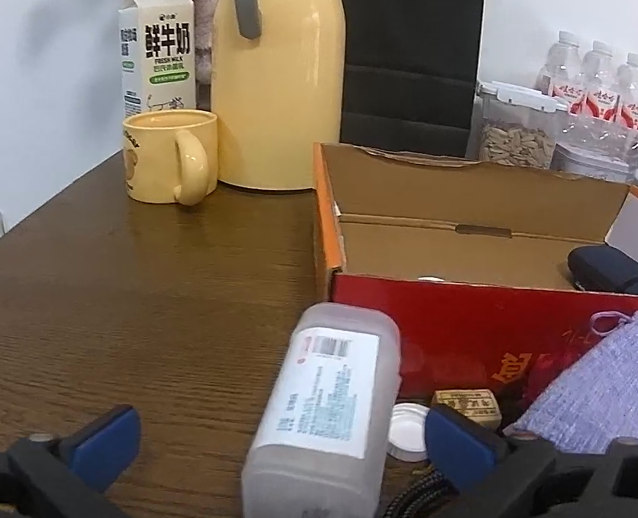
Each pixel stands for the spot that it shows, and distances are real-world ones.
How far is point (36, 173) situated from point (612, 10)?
40.09 inches

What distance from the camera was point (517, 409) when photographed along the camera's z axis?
229 mm

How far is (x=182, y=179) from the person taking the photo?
0.399 meters

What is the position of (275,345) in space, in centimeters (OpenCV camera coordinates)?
(-2.4, 4.8, 26.8)

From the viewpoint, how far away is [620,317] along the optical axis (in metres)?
0.208

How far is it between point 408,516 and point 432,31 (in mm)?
537

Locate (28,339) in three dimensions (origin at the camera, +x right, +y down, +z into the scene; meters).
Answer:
(-0.176, 0.047, 0.251)

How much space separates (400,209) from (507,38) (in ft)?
1.328

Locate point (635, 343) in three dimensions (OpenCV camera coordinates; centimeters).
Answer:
(14.5, 3.5, 18.1)

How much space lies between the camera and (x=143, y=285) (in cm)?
31.2

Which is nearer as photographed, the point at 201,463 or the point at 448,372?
the point at 201,463

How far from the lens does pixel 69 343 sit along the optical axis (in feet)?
0.825

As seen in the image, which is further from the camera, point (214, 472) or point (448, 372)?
point (448, 372)

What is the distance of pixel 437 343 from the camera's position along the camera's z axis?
214mm

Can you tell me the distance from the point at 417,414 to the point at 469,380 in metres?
0.035

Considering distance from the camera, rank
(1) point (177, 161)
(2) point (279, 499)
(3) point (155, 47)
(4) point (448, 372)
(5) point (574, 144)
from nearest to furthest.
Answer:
(2) point (279, 499) → (4) point (448, 372) → (1) point (177, 161) → (3) point (155, 47) → (5) point (574, 144)

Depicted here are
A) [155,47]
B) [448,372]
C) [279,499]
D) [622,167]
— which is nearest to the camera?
[279,499]

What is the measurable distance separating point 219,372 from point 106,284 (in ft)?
0.408

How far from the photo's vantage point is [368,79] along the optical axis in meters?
0.568

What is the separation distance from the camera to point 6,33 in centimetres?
63.8

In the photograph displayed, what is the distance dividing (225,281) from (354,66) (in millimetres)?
365

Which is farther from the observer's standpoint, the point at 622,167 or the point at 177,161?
the point at 622,167

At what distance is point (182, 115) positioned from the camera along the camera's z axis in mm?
485
